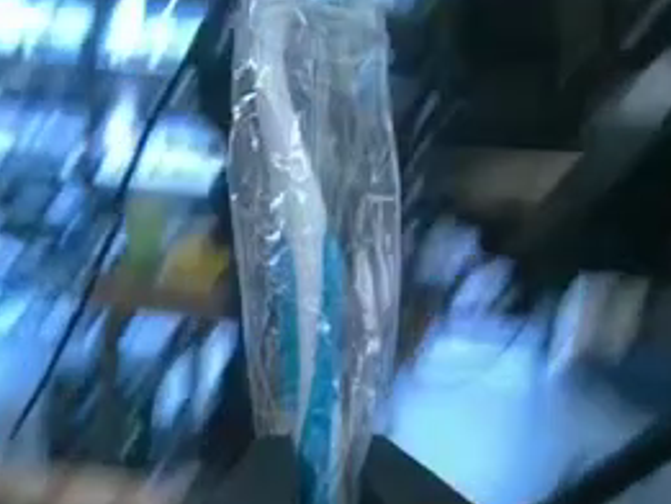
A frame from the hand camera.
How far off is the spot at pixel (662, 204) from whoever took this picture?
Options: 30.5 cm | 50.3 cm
30.5 cm
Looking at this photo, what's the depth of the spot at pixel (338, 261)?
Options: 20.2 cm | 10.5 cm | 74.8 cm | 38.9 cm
10.5 cm
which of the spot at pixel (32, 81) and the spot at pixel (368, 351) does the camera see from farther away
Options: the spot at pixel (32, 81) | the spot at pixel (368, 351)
the spot at pixel (32, 81)
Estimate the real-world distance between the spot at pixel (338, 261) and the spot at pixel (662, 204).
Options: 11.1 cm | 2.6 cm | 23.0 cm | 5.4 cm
23.0 cm
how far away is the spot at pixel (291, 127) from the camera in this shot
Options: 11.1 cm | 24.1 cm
11.1 cm
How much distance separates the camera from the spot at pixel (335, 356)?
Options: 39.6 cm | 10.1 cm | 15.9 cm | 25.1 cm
10.1 cm
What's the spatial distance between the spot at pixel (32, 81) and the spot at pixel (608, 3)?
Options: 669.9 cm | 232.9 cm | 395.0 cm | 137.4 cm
395.0 cm
